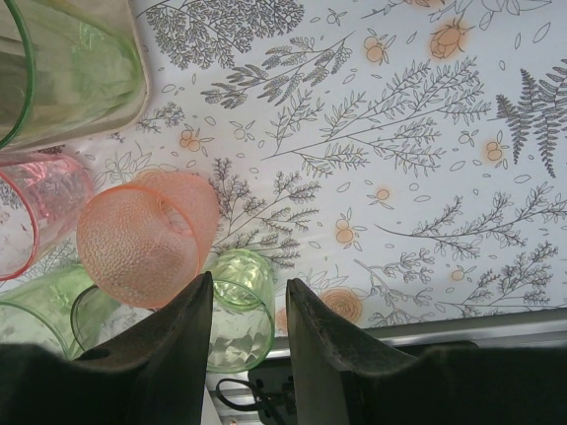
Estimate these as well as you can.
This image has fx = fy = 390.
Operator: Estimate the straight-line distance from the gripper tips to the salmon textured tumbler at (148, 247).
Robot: Close to 160 millimetres.
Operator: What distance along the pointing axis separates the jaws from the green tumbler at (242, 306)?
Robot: Around 90 millimetres forward.
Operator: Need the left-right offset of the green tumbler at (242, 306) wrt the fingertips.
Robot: It's 9 millimetres left.
